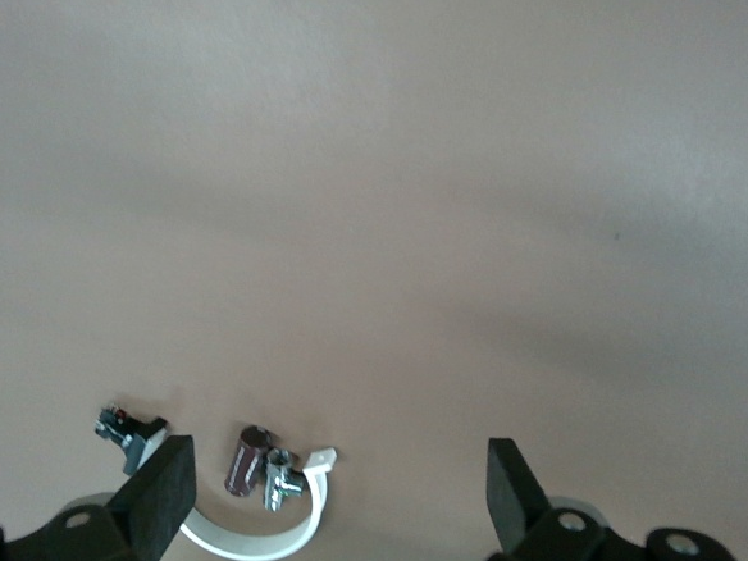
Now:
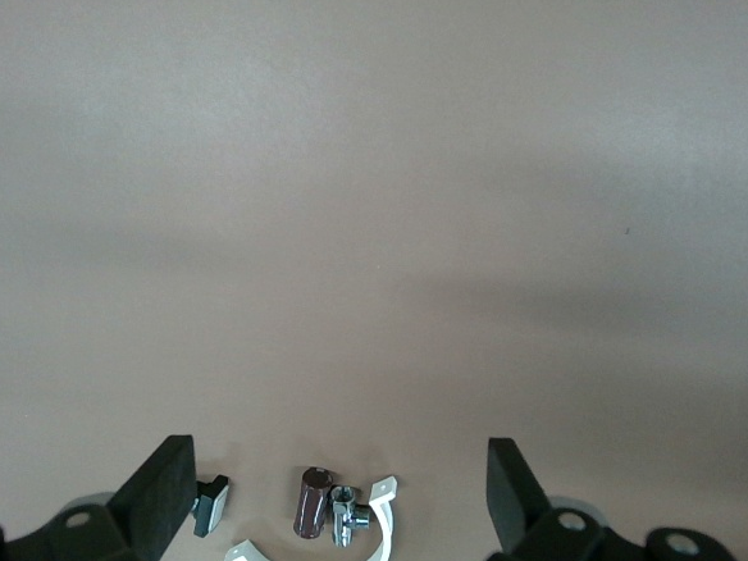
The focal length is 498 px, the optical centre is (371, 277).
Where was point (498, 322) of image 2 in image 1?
[466, 309]
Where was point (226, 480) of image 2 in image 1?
[163, 424]
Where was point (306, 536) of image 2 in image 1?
[236, 493]
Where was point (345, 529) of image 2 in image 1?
[276, 493]
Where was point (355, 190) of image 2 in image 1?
[340, 145]
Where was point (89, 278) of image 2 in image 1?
[51, 191]
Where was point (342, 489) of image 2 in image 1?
[280, 453]
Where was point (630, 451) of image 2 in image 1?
[578, 464]
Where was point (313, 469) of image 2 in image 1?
[253, 427]
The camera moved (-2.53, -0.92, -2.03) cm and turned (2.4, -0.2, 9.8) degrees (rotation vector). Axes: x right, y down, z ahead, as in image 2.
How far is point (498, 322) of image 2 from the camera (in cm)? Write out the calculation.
Same point in image 1: (466, 309)
Lens distortion: small
Without the rotation = (466, 309) rotated by (-2.4, 0.2, -9.8) degrees = (474, 313)
Parallax in x = 474 - 498 = -24 px
Pixels from centre = 474 - 371 = 103 px
Depth = (focal length * move right - pixels from centre * move ahead) / parallax = (498 * (-2.53) - 103 * (-2.03)) / (-24) = (-1259.94 - (-209.09)) / (-24) = -1050.85 / (-24) = 43.8 cm
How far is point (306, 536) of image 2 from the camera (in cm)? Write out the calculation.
Same point in image 1: (236, 493)
Lens distortion: small
Without the rotation = (236, 493) rotated by (-2.4, 0.2, -9.8) degrees = (276, 538)
Parallax in x = 276 - 306 = -30 px
Pixels from centre = 276 - 371 = -95 px
Depth = (focal length * move right - pixels from centre * move ahead) / parallax = (498 * (-2.53) - (-95) * (-2.03)) / (-30) = (-1259.94 - 192.85) / (-30) = -1452.79 / (-30) = 48.4 cm
